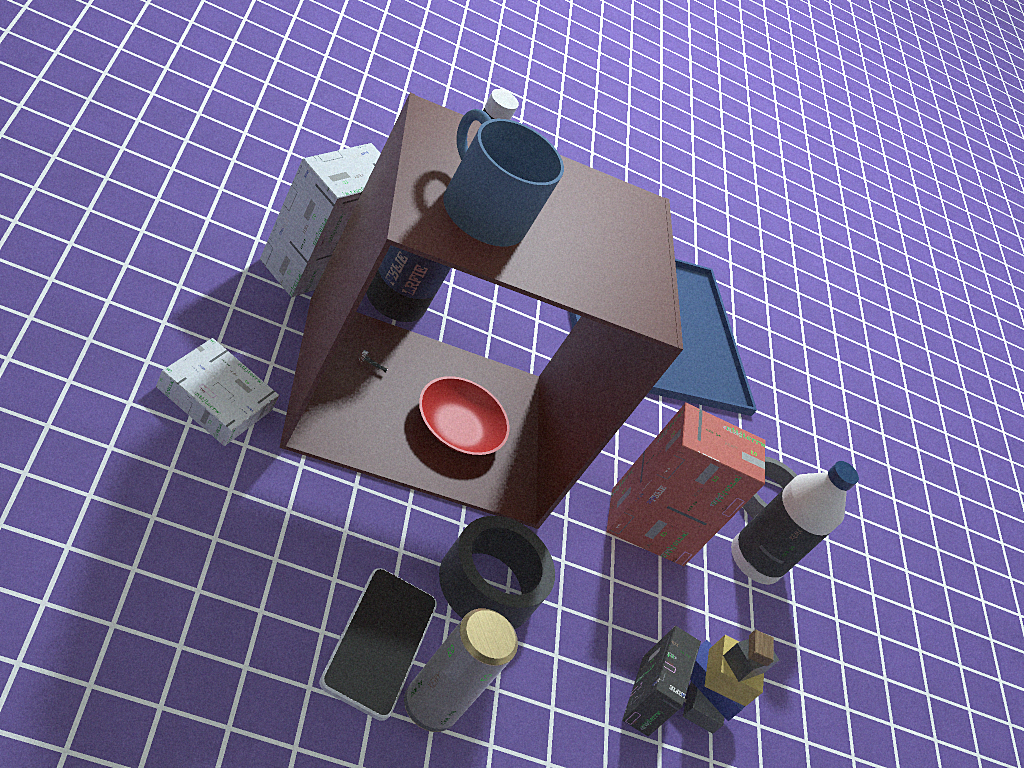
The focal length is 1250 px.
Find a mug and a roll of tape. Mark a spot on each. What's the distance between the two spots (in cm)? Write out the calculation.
Mug: pixel (495, 191), depth ≈ 106.7 cm
Roll of tape: pixel (509, 551), depth ≈ 126.6 cm
Difference across the image ≈ 33.3 cm
Depth difference = 126.6 - 106.7 = 19.9 cm
Straight-line distance = √(difference across the image² + depth difference²) = √(33.3² + 19.9²) = 38.8 cm
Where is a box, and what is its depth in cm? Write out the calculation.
Pixel: (217, 391)
Opposite edges: (181, 359), (254, 423)
Apparent span = √((254 - 181)² + (423 - 359)²) = 97 px
Real span ≈ 9.6 cm
Distance from the camera = focal length × real span / apparent span = 1250 × 9.6 / 97 = 123.7 cm
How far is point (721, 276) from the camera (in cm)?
179.4
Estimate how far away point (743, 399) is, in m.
1.626
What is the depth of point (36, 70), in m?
1.442
